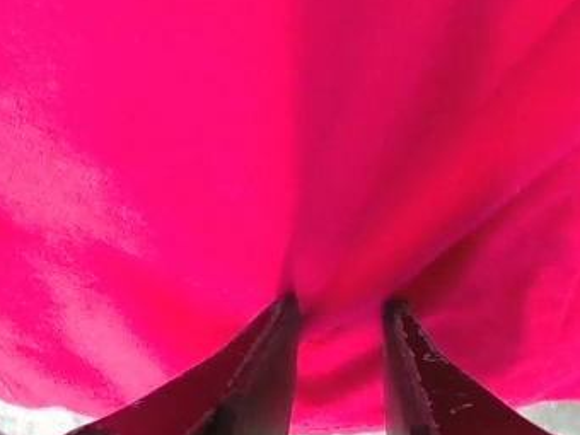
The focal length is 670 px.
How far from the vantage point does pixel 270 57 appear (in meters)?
0.112

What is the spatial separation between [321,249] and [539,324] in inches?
2.01

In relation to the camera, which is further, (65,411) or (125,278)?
(65,411)

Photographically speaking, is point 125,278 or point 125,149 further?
point 125,278

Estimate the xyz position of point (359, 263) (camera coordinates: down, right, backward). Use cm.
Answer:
(0.9, 1.4, -13.7)

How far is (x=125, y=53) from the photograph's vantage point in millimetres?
116

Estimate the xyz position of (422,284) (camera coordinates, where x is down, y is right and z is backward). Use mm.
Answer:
(14, 28, -140)

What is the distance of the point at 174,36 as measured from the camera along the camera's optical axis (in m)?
0.113

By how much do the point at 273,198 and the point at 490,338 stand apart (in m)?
0.059

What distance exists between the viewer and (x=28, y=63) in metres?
0.119

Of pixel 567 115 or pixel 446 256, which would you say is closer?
pixel 567 115

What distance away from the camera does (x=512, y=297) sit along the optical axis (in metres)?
0.138

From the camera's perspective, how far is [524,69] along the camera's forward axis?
4.25 inches

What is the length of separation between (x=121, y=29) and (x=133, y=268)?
0.176 ft

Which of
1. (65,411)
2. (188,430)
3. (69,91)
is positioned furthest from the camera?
(65,411)

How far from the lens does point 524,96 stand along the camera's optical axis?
0.361 feet

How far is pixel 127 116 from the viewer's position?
123 millimetres

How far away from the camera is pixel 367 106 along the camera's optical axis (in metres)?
0.116

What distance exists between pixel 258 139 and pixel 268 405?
47 millimetres

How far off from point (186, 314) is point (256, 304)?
0.054 feet

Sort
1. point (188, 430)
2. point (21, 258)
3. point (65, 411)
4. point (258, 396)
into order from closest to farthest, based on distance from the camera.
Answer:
point (188, 430) → point (258, 396) → point (21, 258) → point (65, 411)

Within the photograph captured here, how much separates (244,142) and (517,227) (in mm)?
55

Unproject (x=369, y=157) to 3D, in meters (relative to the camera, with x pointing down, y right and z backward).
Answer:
(-0.011, 0.015, -0.123)
